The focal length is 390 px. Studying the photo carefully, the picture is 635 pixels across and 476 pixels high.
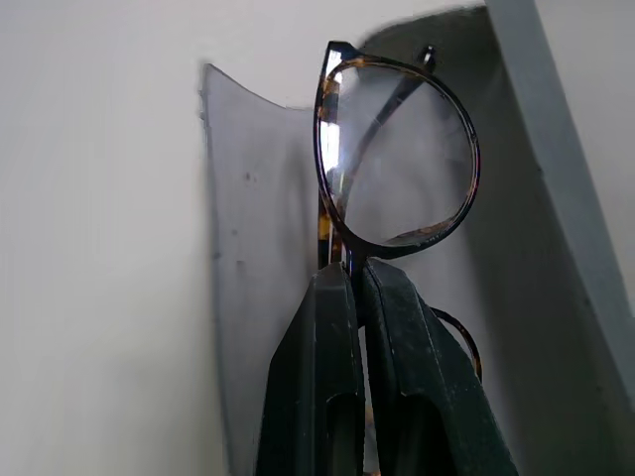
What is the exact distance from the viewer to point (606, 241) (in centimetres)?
12.1

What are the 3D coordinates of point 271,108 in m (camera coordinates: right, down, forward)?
(-0.021, -0.059, 0.177)

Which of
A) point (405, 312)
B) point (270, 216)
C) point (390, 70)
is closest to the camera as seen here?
point (405, 312)

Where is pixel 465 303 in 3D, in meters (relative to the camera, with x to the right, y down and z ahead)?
(0.052, 0.023, 0.138)

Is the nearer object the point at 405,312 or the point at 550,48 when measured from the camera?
the point at 405,312

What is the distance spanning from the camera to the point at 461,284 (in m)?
0.139

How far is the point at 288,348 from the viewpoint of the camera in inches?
2.76

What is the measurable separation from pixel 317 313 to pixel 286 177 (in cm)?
10.5

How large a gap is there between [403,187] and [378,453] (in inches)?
3.28

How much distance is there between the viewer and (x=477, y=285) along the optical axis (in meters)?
0.137

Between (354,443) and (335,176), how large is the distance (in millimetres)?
70

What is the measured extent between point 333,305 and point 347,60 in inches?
2.84

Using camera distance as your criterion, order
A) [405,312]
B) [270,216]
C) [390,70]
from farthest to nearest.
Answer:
[270,216] → [390,70] → [405,312]

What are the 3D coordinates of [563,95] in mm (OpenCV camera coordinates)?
(84, -50, 133)

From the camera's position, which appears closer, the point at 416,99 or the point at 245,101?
the point at 416,99

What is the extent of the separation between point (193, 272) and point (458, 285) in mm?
111

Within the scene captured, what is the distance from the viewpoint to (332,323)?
0.071 metres

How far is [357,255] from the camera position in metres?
0.100

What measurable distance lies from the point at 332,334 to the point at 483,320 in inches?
3.44

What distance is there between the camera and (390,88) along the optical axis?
4.58 inches

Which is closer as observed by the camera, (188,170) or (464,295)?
(464,295)

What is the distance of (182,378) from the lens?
0.543 ft

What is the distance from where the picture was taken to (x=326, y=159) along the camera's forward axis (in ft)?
0.359
